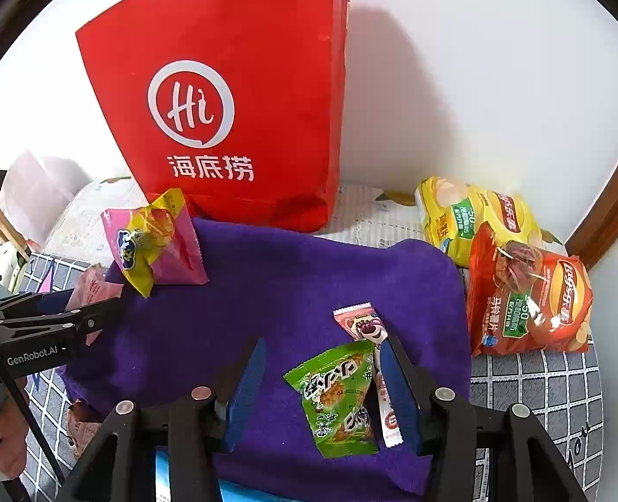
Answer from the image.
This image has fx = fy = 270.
What's the camera depth reading for the point at (384, 467)?
Answer: 5.8 inches
Say the depth of the point at (283, 270).
Answer: 9.9 inches
Give me the depth of the point at (377, 86).
Answer: 9.9 inches
What's the depth of the point at (404, 493) in this frame?
Answer: 4.7 inches
Find the depth of the point at (457, 254).
Answer: 9.4 inches
Estimate depth: the point at (151, 264).
Answer: 9.0 inches
How far back from the lens is the point at (278, 327)?
Answer: 8.8 inches
